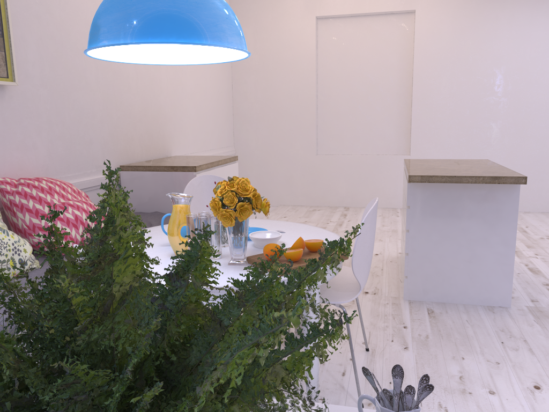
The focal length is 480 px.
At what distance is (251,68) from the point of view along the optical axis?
6.42 m

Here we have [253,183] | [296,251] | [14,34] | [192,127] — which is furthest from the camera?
[253,183]

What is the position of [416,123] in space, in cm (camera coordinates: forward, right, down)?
(605, 181, -105)

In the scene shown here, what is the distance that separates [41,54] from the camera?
9.76 ft

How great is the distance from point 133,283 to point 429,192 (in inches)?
110

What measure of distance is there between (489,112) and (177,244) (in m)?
5.09

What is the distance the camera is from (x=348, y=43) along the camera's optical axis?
6.20m

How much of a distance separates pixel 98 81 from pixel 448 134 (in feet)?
14.0

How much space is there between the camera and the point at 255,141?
659cm

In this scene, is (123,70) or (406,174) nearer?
(406,174)

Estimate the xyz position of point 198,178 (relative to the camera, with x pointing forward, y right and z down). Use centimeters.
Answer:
(302, -49, -18)

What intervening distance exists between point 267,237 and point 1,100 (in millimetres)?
1754

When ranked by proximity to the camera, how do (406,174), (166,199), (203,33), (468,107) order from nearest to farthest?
(203,33) < (406,174) < (166,199) < (468,107)

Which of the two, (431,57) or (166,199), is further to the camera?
(431,57)

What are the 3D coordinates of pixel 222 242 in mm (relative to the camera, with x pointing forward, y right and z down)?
(2110, -230, 163)

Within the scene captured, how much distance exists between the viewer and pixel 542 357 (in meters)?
2.37

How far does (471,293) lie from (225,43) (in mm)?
2337

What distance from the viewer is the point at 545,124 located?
18.7ft

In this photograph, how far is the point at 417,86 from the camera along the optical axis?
5.97 meters

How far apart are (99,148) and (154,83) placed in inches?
42.4

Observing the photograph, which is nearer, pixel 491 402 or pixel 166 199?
pixel 491 402

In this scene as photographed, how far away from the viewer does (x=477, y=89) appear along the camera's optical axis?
5.81 meters

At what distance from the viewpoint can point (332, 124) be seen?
6.44 metres
